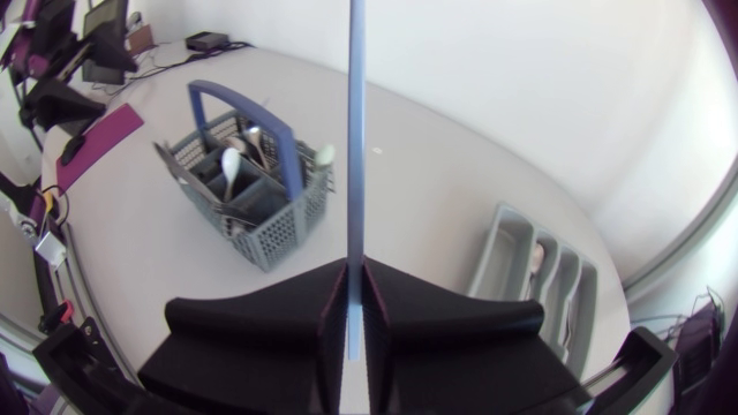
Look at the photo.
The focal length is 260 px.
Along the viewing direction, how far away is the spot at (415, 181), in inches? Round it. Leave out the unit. 20
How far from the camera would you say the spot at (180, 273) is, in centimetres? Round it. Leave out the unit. 32
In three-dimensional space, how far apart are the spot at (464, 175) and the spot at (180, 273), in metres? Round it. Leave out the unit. 0.57
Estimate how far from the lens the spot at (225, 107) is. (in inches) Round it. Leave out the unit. 24
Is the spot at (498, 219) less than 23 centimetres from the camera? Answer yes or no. no
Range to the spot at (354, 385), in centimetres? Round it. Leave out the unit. 27
